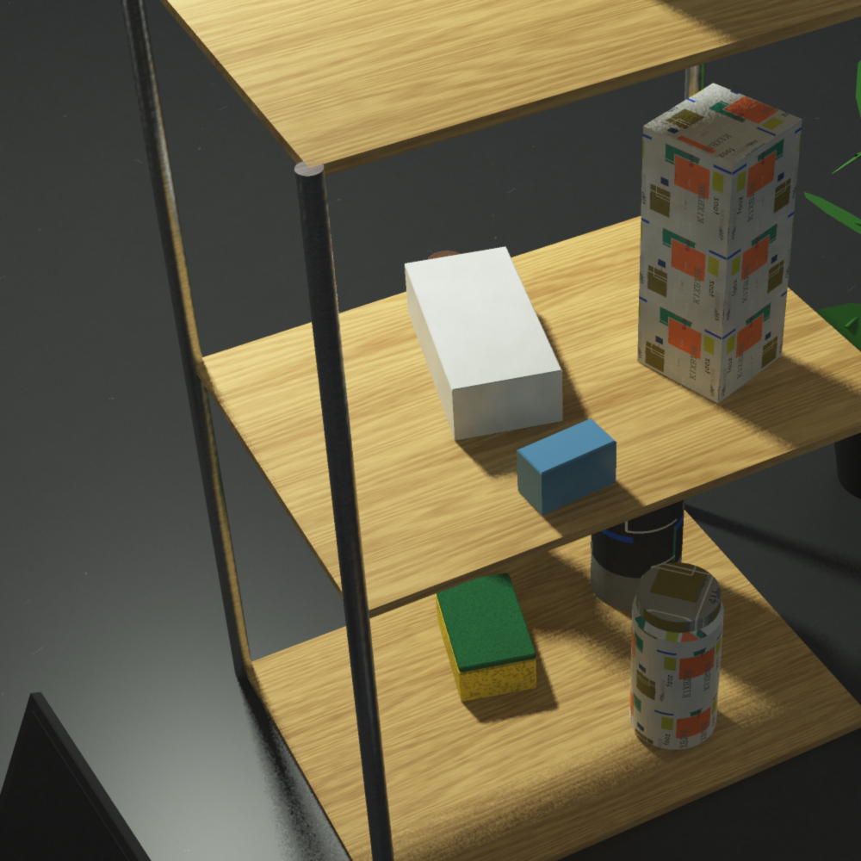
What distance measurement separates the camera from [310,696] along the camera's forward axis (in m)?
1.517

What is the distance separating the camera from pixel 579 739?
1469 mm

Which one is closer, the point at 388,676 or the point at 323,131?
the point at 323,131

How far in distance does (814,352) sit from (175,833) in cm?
59.6

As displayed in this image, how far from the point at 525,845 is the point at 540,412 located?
0.345 metres

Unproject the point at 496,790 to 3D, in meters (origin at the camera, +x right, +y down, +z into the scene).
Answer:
(0.050, 0.274, 1.434)

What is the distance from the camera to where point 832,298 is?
1906 millimetres

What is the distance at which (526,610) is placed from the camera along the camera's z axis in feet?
5.184

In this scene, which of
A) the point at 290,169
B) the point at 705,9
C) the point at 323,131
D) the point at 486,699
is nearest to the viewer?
the point at 323,131

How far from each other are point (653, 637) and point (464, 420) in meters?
0.247

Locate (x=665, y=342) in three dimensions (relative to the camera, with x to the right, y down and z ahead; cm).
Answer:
(16.1, -6.0, 128.5)

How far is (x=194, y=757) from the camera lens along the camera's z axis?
1.485m

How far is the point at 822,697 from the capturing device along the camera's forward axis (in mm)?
1489

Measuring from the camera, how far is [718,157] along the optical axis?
1.163 metres

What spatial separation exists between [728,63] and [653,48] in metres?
1.313

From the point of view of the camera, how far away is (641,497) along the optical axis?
1.210 m

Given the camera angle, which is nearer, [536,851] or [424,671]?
[536,851]
